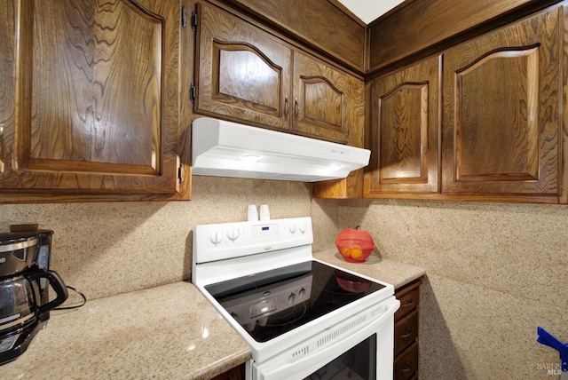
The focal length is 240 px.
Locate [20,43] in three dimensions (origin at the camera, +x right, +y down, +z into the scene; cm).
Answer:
(-65, -36, 60)

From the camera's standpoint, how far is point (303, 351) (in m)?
0.78

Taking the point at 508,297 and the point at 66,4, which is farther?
the point at 508,297

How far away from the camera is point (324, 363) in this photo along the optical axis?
81 cm

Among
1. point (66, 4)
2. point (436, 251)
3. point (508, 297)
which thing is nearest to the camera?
point (66, 4)

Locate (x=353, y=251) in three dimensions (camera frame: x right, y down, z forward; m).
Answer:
(0.41, 0.37, 1.43)

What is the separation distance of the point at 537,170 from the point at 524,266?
0.43m

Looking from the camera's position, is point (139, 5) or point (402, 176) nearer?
point (139, 5)

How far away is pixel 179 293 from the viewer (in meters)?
1.02

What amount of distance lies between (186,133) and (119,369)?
70 cm

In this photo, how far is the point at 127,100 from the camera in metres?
0.76

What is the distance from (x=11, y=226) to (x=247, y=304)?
2.74ft

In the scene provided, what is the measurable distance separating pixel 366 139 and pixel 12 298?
163 centimetres

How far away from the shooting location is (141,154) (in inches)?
30.7

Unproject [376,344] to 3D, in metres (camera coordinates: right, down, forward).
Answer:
(0.40, 0.67, 1.04)

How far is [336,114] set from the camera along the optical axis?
134 cm

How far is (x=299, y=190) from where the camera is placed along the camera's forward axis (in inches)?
63.1

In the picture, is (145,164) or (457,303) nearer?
(145,164)

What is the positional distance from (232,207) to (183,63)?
0.71 meters

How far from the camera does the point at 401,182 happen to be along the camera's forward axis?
1.37 metres

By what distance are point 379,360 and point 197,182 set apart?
116 centimetres

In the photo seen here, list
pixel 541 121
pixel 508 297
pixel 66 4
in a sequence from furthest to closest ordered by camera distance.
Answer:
pixel 508 297, pixel 541 121, pixel 66 4

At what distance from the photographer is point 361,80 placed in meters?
1.50
